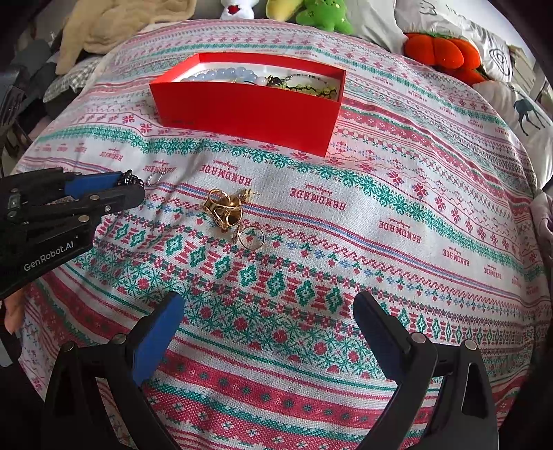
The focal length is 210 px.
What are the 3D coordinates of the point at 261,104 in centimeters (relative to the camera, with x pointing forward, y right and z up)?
(14.8, -0.8, 10.4)

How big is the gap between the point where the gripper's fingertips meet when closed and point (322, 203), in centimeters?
7.2

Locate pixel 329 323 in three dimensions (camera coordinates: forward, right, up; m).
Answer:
(0.112, 0.034, -0.052)

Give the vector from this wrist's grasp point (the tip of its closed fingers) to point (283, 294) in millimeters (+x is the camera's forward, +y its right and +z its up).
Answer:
(-8, 7, 1)

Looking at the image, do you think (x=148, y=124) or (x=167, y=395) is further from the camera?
(x=148, y=124)

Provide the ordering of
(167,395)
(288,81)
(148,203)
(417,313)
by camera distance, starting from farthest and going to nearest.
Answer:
(288,81)
(148,203)
(417,313)
(167,395)

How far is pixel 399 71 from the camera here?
0.868 ft

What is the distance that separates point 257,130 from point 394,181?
0.424 ft

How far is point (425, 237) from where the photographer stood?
0.468 ft

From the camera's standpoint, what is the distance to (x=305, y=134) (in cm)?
16.4

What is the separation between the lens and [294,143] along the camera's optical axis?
6.96 inches

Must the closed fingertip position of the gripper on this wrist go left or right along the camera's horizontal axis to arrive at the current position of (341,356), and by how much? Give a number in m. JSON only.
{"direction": "right", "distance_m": 0.039}

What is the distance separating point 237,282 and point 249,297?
0.040 ft

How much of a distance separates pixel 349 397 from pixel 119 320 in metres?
0.14

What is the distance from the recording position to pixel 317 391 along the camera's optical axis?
9.1 centimetres

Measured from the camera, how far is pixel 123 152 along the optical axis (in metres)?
0.17

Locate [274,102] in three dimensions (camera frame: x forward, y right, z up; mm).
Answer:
(144, 3, 102)

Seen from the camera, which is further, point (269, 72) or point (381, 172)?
point (269, 72)

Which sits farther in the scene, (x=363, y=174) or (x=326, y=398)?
(x=363, y=174)

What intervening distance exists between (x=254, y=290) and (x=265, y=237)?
0.123 feet

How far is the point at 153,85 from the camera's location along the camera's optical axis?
147mm

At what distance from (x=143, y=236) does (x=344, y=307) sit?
0.15m

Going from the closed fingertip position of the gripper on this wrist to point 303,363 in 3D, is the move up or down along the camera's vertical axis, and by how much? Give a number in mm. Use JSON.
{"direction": "down", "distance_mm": 33}

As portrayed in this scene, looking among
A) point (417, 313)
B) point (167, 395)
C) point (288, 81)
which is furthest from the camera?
point (288, 81)

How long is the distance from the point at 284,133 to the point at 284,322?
0.15 meters

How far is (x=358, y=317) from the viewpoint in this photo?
10.0 centimetres

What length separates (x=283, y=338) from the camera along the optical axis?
4.08 inches
